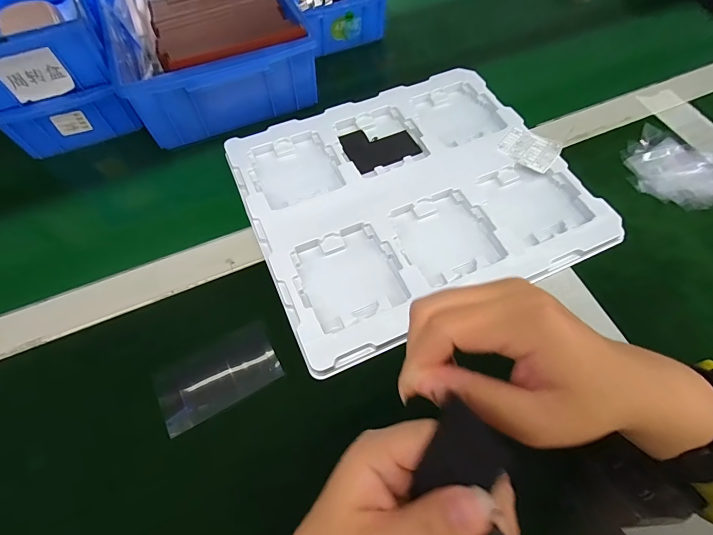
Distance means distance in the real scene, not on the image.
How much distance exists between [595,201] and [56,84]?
0.541 meters

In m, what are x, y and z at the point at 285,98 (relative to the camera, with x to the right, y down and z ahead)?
(-0.082, -0.195, 0.426)

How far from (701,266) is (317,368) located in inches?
14.47

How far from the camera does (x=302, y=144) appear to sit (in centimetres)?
41.8

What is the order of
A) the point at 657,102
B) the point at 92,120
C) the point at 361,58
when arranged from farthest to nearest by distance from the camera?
the point at 361,58 > the point at 657,102 > the point at 92,120

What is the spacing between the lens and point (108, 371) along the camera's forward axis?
0.415 meters

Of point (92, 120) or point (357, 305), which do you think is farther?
point (92, 120)

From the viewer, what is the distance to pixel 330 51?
501 mm

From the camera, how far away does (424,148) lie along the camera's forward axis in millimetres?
410

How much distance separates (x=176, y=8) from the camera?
42.1cm

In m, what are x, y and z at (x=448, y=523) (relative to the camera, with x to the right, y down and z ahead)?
(0.035, 0.097, 0.139)

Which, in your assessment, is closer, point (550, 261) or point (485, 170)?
point (550, 261)

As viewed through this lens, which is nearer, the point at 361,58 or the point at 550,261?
the point at 550,261

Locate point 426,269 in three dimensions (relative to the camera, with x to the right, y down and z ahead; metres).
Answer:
(0.064, 0.002, 0.338)

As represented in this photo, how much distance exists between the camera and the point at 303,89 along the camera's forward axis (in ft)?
1.405

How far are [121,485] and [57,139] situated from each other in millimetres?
374

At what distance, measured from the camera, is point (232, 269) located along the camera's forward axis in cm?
35.0

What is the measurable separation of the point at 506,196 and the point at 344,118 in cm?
20.3

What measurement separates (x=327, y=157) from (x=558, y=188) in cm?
24.6

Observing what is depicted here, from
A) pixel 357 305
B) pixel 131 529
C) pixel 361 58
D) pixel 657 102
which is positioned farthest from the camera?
pixel 361 58

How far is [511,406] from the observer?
155 mm

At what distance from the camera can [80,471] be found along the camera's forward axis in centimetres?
35.2
